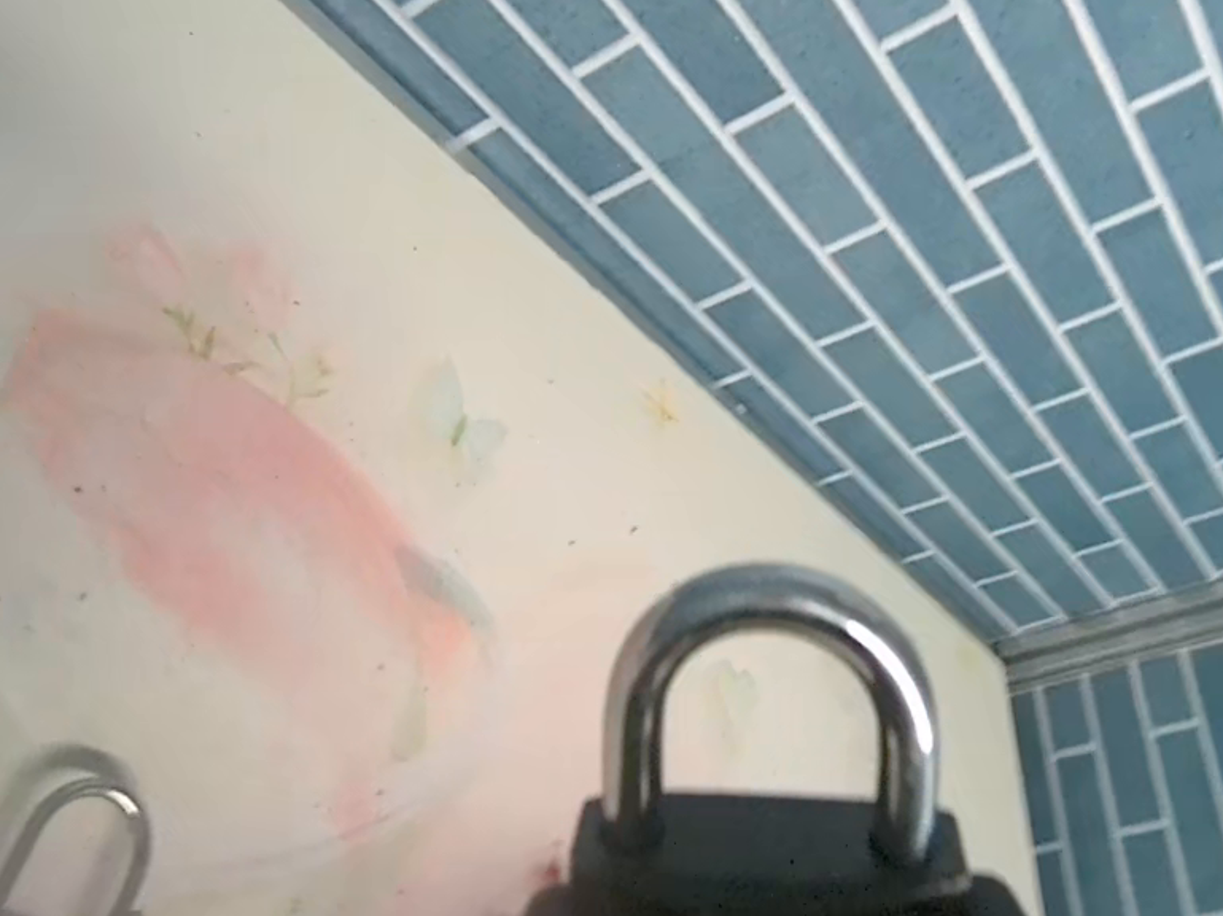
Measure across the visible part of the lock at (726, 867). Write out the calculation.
Real size ≈ 3.2 cm
Edge pixels: (571, 864), (969, 874)
Apparent size = √((969 - 571)² + (874 - 864)²) = 398 px
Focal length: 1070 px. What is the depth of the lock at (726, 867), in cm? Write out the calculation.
Distance = focal length · real size / apparent size = 1070 · 3.2 / 398 = 8.6 cm
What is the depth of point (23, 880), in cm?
24.2
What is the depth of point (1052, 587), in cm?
84.5
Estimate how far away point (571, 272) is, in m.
0.518
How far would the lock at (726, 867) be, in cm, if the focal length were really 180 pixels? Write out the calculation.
Distance = focal length · real size / apparent size = 180 · 3.2 / 398 = 1.4 cm
